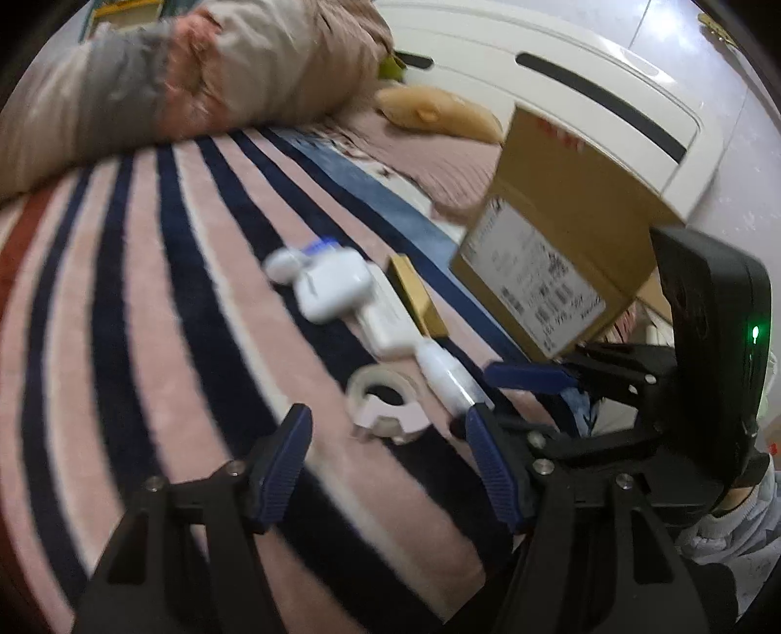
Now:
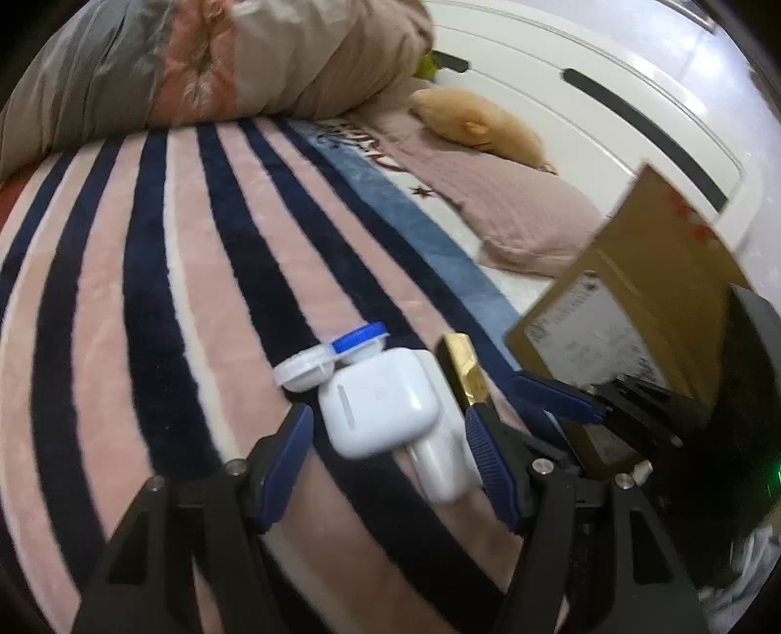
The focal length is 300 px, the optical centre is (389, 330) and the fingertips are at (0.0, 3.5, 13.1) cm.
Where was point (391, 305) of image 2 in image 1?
[352, 243]
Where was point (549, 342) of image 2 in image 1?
[478, 258]
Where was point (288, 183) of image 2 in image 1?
[275, 174]
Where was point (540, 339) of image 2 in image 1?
[471, 258]
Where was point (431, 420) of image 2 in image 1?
[367, 286]
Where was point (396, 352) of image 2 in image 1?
[346, 252]
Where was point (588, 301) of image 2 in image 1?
[498, 219]
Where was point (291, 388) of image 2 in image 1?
[276, 280]
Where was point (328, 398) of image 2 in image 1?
[300, 282]
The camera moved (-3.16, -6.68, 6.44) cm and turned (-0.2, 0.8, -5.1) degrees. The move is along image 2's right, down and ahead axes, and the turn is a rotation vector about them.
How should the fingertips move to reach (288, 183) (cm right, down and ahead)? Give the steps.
In image 1: (275, 174)
Lens distortion: too large to triangulate
Estimated depth ≈ 25.3 cm
Right of the camera ≈ -9.8 cm
Down from the camera ≈ -14.2 cm
From the fingertips = (right, down, depth) - fingertips = (-9.8, -14.2, 25.3) - (0.0, 3.5, 13.1) = (-9.8, -17.7, 12.2) cm
Would the fingertips close on that exact spot? no
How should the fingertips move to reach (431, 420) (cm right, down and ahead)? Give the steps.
In image 1: (367, 286)
Lens distortion: small
With the camera's turn undone = (367, 286) rotated by (0.2, -0.8, 5.1) degrees = (367, 283)
Parallax in y = 283 - 420 = -137 px
Pixels from centre = 283 - 330 = -47 px
Depth = (focal length × move down - pixels from centre × move ahead) / parallax = (300 × (-6.68) - (-47) × 6.44) / (-137) = (-2004 - (-302.68)) / (-137) = -1701.32 / (-137) = 12.4 cm
Right of the camera ≈ 1.8 cm
Down from the camera ≈ 3.9 cm
From the fingertips = (right, down, depth) - fingertips = (1.8, 3.9, 12.4) - (0.0, 3.5, 13.1) = (1.8, 0.4, -0.7) cm
Would the fingertips close on that exact spot? yes
